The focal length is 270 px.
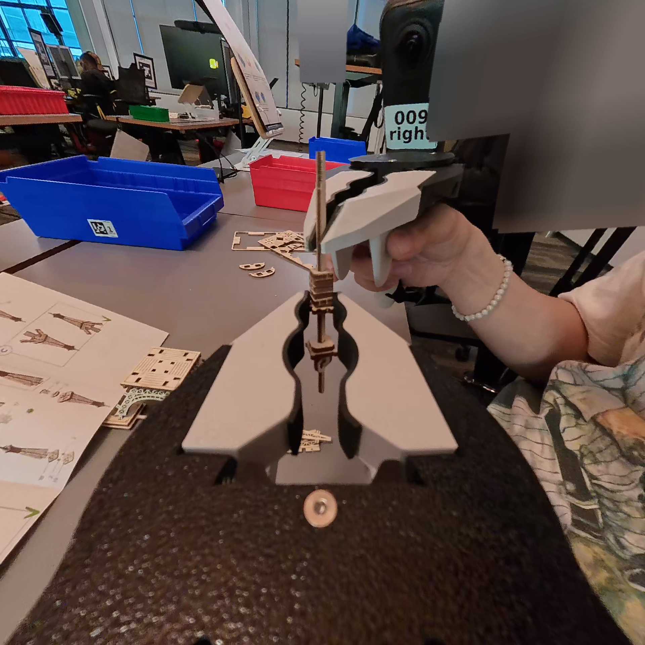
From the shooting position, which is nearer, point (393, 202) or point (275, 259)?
point (393, 202)

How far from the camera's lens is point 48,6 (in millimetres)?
4834

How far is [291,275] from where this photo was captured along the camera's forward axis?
0.463 metres

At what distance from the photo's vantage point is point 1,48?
4597mm

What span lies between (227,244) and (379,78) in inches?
104.50

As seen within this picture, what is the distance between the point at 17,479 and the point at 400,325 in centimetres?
39.4

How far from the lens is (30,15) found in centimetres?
472.4

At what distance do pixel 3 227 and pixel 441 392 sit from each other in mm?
793

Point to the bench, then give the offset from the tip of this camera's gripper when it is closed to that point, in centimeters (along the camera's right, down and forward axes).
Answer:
(174, 279), offset (-23.0, -5.3, 27.0)

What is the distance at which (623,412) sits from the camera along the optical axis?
20.5 cm

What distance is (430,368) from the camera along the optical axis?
0.087 m

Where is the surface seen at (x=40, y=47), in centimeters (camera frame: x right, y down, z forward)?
(-235.1, -229.3, 225.6)

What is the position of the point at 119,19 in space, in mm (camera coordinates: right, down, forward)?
(-3755, -5596, 4995)

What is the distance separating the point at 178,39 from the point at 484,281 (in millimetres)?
7434

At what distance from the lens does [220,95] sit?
13.585ft

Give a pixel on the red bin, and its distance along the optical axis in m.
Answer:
[279, 185], 0.711 m

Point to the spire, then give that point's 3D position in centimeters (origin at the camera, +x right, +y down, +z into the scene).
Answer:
(320,279), at (-0.1, -2.0, 12.2)

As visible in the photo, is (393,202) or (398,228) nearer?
(393,202)

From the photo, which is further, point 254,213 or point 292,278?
point 254,213

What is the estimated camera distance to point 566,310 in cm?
30.6
